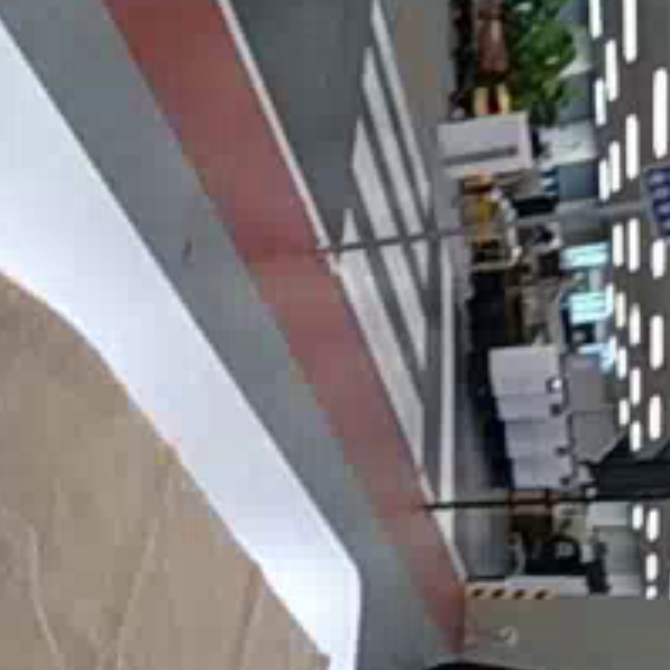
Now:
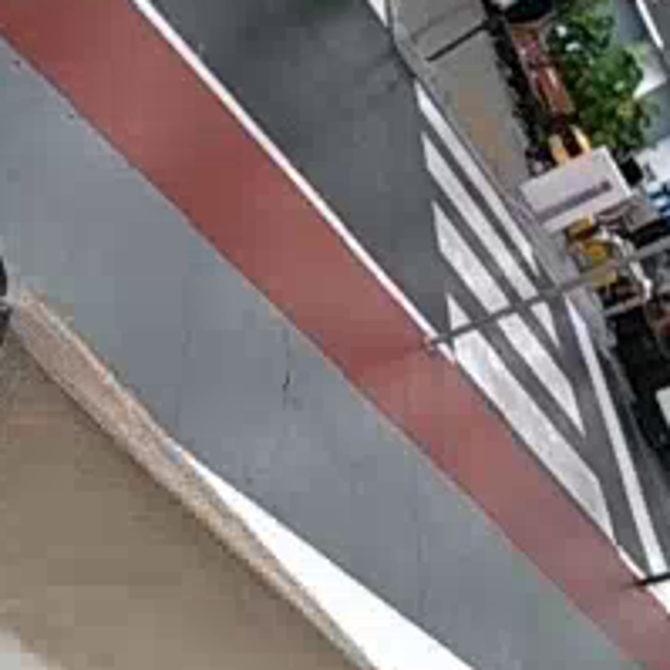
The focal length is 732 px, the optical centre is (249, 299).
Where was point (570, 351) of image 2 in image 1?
[433, 293]
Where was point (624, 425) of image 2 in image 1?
[456, 371]
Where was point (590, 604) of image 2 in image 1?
[386, 514]
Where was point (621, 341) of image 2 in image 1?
[476, 296]
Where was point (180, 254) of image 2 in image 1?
[116, 88]
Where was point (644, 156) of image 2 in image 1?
[550, 134]
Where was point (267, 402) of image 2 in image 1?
[165, 262]
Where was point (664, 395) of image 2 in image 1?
[495, 354]
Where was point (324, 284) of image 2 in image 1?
[243, 164]
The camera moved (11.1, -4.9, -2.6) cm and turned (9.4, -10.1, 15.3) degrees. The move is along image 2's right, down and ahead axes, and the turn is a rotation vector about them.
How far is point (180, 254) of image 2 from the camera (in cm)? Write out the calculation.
Same point in image 1: (116, 88)
Lens distortion: small
Without the rotation = (116, 88) rotated by (-9.4, 10.1, -15.3) degrees = (215, 239)
Shift in x = 215 - 180 = 35 px
Pixels from centre = 215 - 249 = -34 px
Depth = (focal length · move right - pixels from centre · move ahead) / shift = (732 · 11.1 - (-34) · (-2.6)) / 35 = (8125.2 - 88.4) / 35 = 8036.8 / 35 = 229.6 cm
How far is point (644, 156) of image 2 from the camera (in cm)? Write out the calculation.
Same point in image 1: (550, 134)
Lens distortion: small
Without the rotation = (550, 134) rotated by (-9.4, 10.1, -15.3) degrees = (656, 152)
Shift in x = 656 - 644 = 12 px
Pixels from centre = 656 - 249 = 407 px
Depth = (focal length · move right - pixels from centre · move ahead) / shift = (732 · 11.1 - 407 · (-2.6)) / 12 = (8125.2 - (-1058.2)) / 12 = 9183.4 / 12 = 765.3 cm
